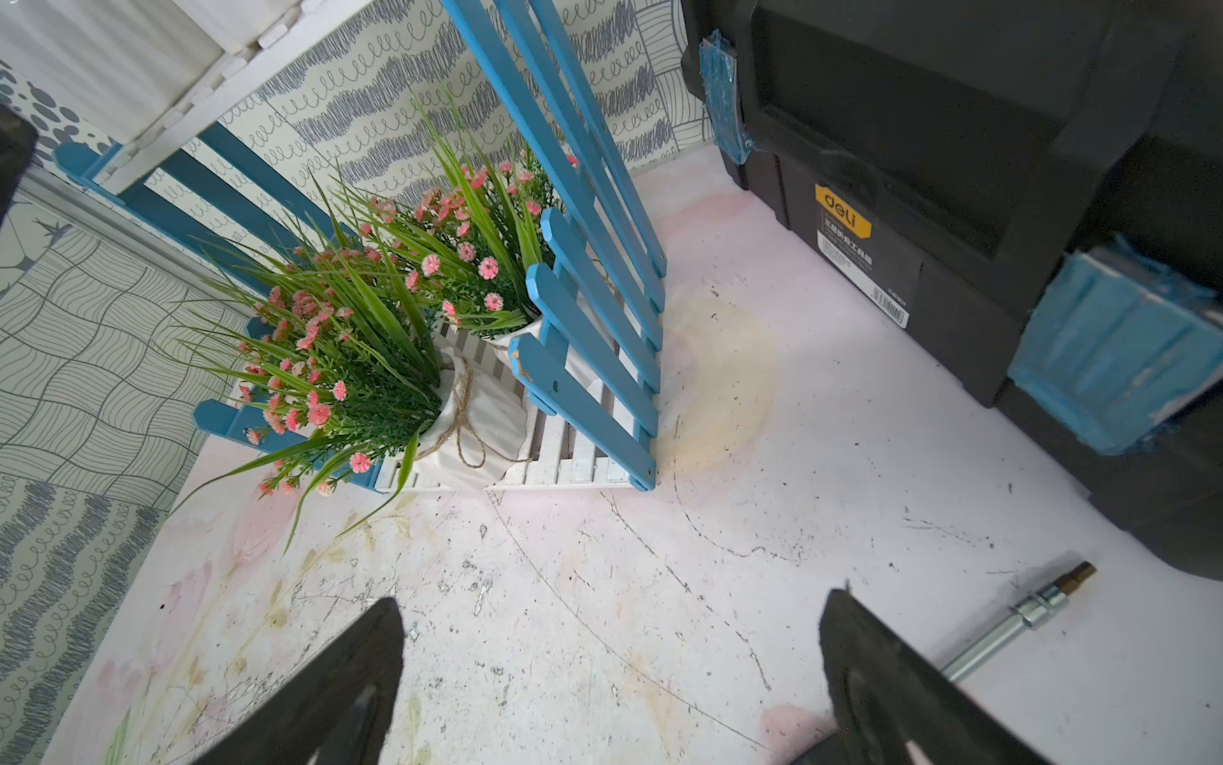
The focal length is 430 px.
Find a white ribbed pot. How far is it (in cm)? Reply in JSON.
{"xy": [469, 447], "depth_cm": 31.1}
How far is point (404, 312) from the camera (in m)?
0.297
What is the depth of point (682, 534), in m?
0.288
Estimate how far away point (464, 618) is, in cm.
33.0
